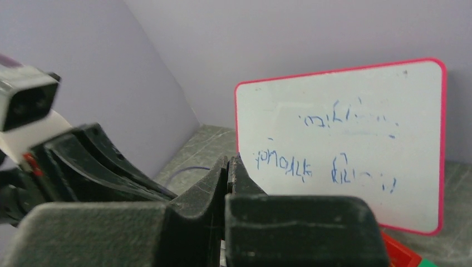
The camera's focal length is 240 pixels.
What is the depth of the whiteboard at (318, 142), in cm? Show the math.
Physical size: about 41.2 cm
Edge pixels: (237, 141), (444, 146)
Size in the image = sqrt((444 - 237)^2 + (146 - 141)^2) = 207 px
Distance from the camera = focal length * physical size / size in the image = 240 * 41.2 / 207 = 47.8 cm
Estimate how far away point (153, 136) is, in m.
0.891
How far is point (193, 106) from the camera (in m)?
1.002
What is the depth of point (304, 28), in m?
0.505
